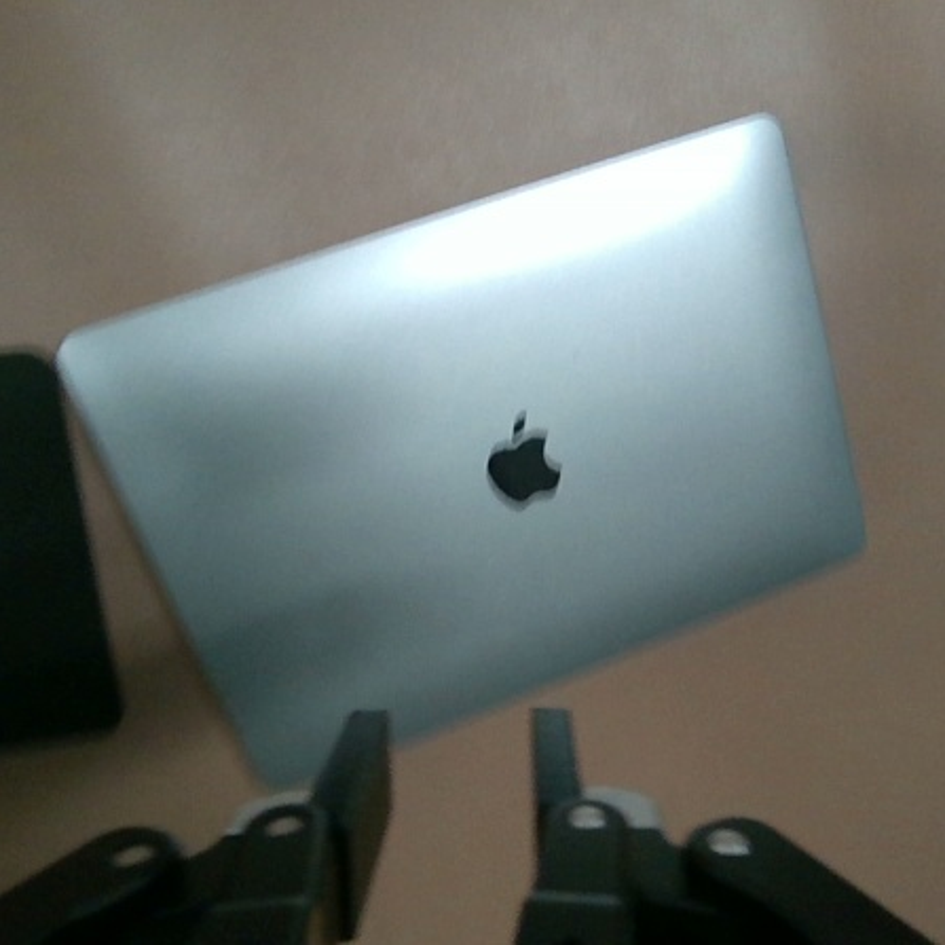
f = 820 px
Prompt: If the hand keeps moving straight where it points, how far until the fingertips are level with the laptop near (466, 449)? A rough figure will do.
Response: Around 18cm forward.

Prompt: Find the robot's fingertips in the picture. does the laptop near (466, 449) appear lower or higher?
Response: In the picture, the laptop near (466, 449) appears higher than the robot's fingertips.

